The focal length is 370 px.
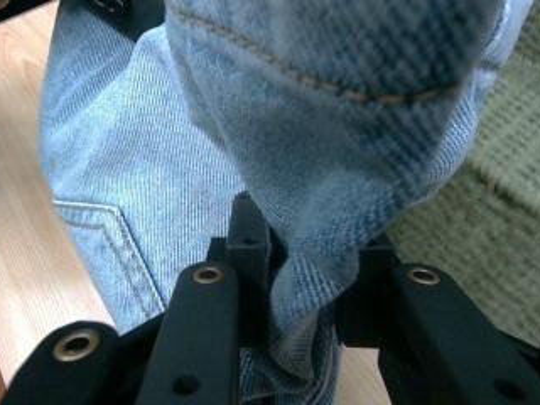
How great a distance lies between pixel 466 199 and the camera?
282 millimetres

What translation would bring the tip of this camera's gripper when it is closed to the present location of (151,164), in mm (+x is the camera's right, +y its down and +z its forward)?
(-47, -20, 14)

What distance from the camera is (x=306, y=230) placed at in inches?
2.83

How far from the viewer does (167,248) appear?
0.123m

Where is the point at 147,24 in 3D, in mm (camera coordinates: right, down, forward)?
(-47, -68, 139)

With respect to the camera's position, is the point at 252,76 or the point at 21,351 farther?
the point at 21,351

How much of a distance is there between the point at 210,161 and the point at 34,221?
23.4 cm

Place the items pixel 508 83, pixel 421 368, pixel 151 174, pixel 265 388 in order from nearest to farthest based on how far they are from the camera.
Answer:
pixel 421 368, pixel 265 388, pixel 151 174, pixel 508 83

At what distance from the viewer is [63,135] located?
0.147 metres

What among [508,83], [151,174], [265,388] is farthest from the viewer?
[508,83]

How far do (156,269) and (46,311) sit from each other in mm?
177

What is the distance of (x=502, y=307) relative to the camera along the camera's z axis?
0.239 m

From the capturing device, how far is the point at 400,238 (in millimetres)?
267

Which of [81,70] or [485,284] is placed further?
[485,284]

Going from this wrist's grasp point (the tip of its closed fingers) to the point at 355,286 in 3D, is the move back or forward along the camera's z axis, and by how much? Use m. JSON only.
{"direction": "back", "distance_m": 0.034}

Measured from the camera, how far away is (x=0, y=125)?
0.342 meters

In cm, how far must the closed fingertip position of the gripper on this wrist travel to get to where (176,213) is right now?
3.9

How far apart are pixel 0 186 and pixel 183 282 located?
31.7cm

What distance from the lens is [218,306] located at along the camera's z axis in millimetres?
64

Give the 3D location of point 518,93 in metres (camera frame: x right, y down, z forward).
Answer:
(0.223, -0.098, 0.334)

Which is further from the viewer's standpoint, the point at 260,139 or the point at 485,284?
the point at 485,284

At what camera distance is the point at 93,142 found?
0.134 meters

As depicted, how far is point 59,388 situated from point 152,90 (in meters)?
0.102

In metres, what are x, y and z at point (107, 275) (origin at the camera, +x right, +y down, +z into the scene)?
(-0.061, 0.027, 0.135)

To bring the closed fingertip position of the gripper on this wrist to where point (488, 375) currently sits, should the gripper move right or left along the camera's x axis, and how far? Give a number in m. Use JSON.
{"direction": "right", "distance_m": 0.024}

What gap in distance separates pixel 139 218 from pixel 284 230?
66 millimetres

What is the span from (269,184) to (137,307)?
73 millimetres
